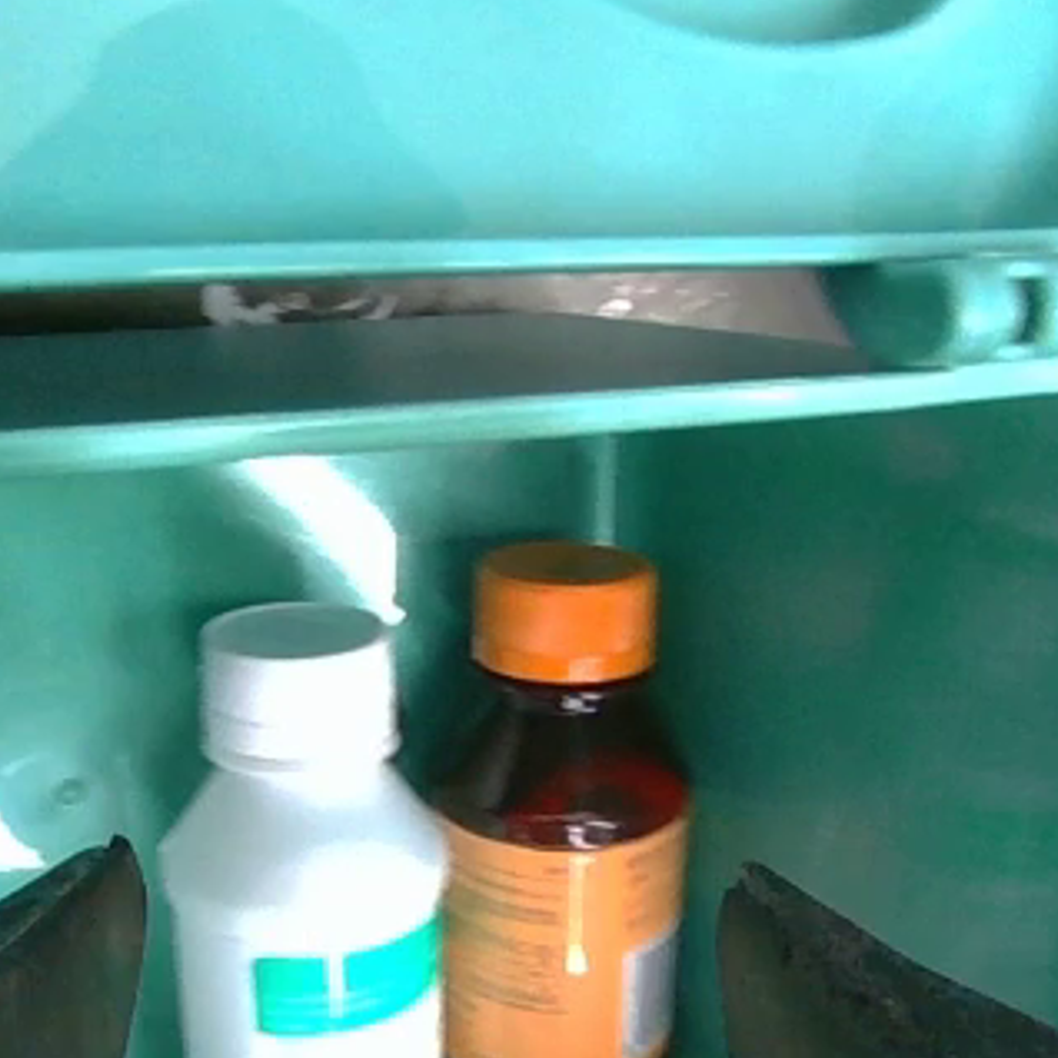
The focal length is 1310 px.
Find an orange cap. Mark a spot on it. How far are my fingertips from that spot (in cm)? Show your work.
Where the fingertips would meet: pixel (422, 893), depth: about 14.9 cm
Orange cap: pixel (563, 603), depth: about 20.2 cm
Ahead = object depth - fingertip depth = 20.2 - 14.9 = 5.3 cm
Right of the fingertips: about 2.1 cm
Down from the fingertips: about -3.8 cm
Total distance = sqrt(ahead^2 + right^2 + down^2) = sqrt(5.3^2 + 2.1^2 + (-3.8)^2) = 6.9 cm
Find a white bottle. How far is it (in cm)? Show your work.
Location: (304, 866)
Opposite edges: (174, 918), (434, 918)
Apparent span = 434 - 174 = 260 px
Real span: about 4.0 cm
Depth = focal length * real span / apparent span = 1310 * 4.0 / 260 = 20.2 cm
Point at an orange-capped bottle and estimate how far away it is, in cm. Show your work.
Location: (563, 803)
Opposite edges: (450, 838), (683, 838)
Apparent span = 683 - 450 = 233 px
Real span: about 3.8 cm
Depth = focal length * real span / apparent span = 1310 * 3.8 / 233 = 21.4 cm
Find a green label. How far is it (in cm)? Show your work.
Location: (364, 986)
Opposite edges: (257, 1004), (432, 967)
Apparent span = sqrt((432 - 257)^2 + (1004 - 967)^2) = 179 px
Real span: about 2.8 cm
Depth = focal length * real span / apparent span = 1310 * 2.8 / 179 = 20.5 cm
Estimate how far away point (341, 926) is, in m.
0.20
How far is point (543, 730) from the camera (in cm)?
21.0
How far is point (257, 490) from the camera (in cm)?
21.4
